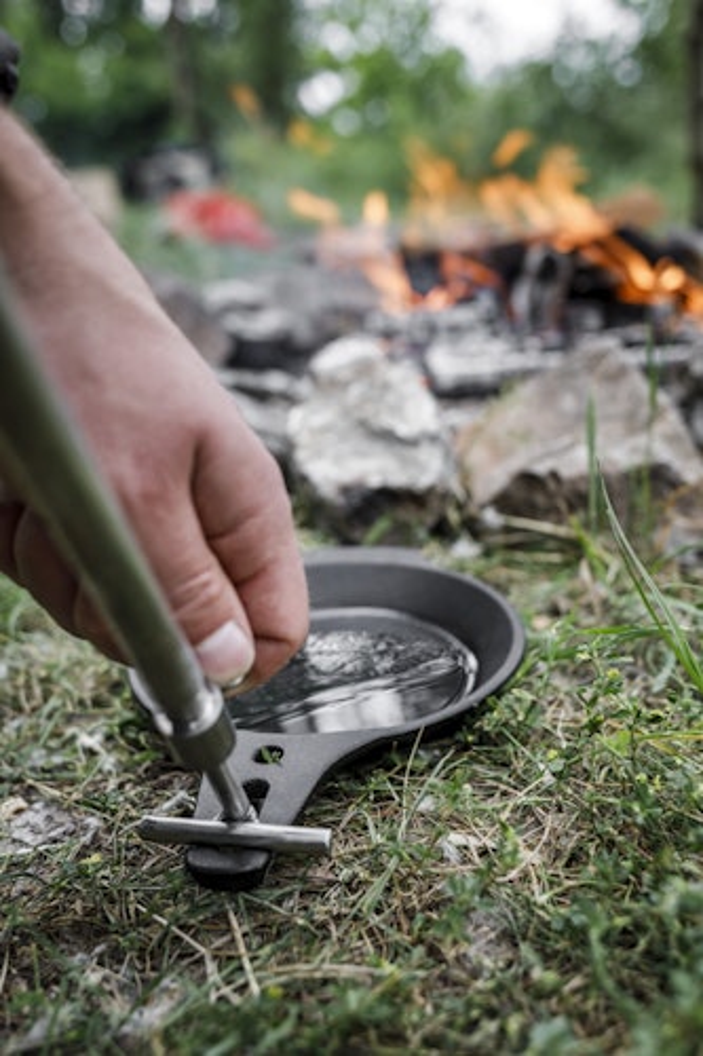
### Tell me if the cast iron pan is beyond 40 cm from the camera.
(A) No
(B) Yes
B

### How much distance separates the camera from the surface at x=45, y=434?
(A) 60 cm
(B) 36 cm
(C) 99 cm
B

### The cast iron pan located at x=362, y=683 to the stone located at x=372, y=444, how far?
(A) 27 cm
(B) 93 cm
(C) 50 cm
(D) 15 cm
A

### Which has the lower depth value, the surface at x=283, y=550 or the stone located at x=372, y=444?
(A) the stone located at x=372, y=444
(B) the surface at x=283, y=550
B

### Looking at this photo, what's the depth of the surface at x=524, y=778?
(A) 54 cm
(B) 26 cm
A

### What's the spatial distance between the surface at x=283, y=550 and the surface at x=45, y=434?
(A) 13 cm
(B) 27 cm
A

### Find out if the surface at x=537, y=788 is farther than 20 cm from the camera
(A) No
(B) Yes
B

